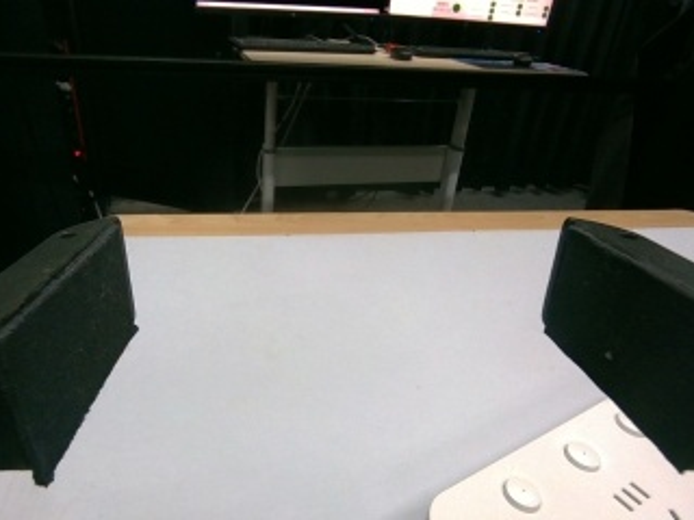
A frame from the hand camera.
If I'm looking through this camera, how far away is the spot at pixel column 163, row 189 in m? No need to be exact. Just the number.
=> 2.0
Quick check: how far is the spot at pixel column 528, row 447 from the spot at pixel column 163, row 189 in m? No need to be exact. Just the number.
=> 2.1
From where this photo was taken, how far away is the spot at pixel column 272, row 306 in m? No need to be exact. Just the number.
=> 0.4
